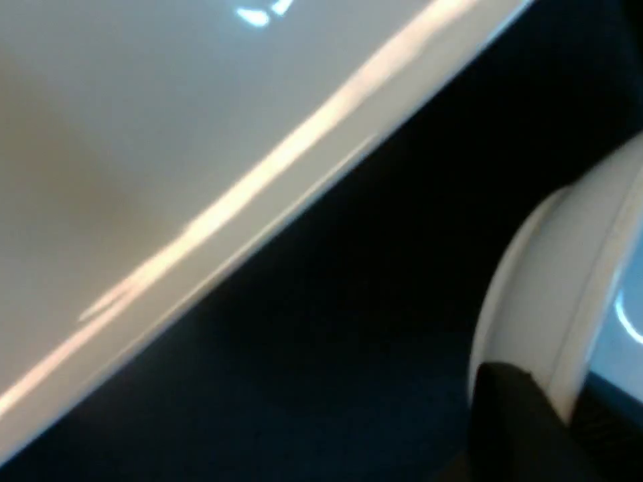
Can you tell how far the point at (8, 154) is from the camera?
11.9 cm from the camera.
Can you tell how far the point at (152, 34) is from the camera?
11.9 cm from the camera.
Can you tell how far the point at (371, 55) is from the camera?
13.9 cm from the camera.
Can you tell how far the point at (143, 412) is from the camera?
15.5 cm from the camera.
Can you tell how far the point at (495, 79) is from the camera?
15.8 cm from the camera.
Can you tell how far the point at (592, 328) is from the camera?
10.3 cm from the camera.
